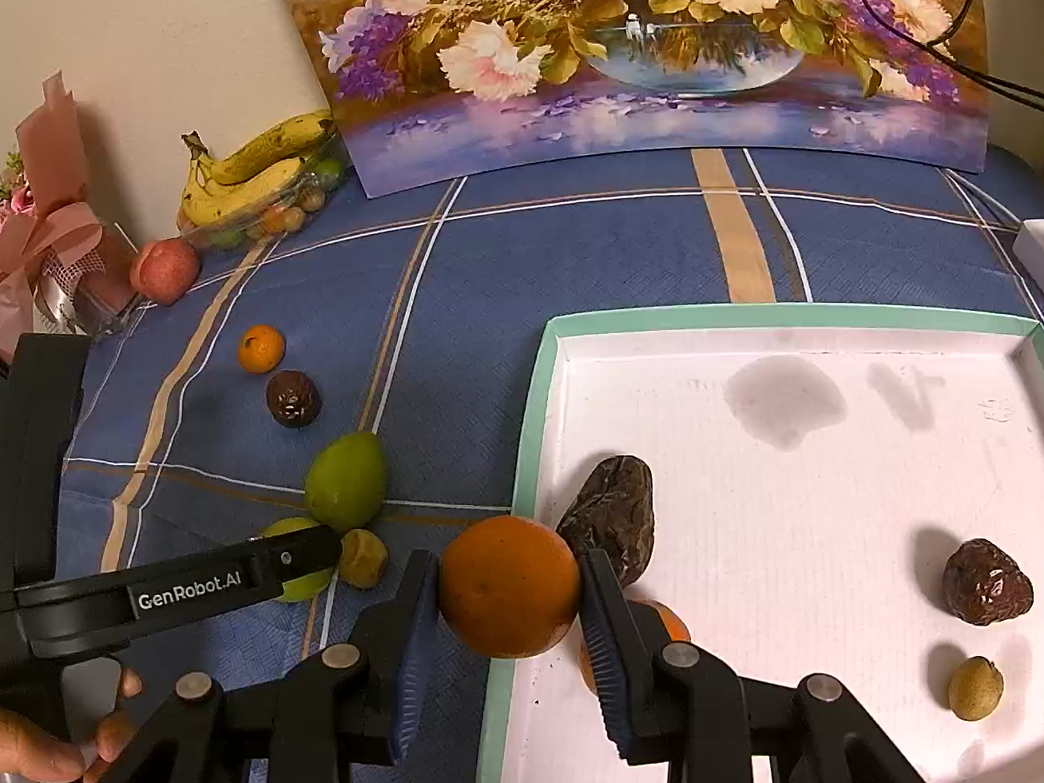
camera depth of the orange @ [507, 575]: 10.5 centimetres
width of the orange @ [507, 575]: 3.3 centimetres
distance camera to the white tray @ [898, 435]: 17.0 centimetres
